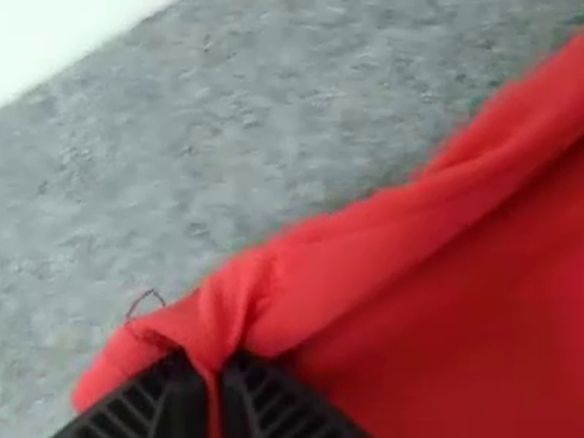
The front-to-back separation from the point at 176,365 back to the point at 127,219 is 3 inches.
Relative to the camera, the point at 131,274 sits at a depth of 8 inches.
A straight line from the point at 443,276 to the point at 98,187 would be 4 inches long.
Looking through the camera, the point at 443,276 is about 6 inches away.
From the viewpoint of this photo, the point at 456,98 is 7 inches away.
Measured from the camera, the point at 98,187 is 8 inches away.
The distance of the point at 456,98 from the point at 131,274 is about 4 inches.
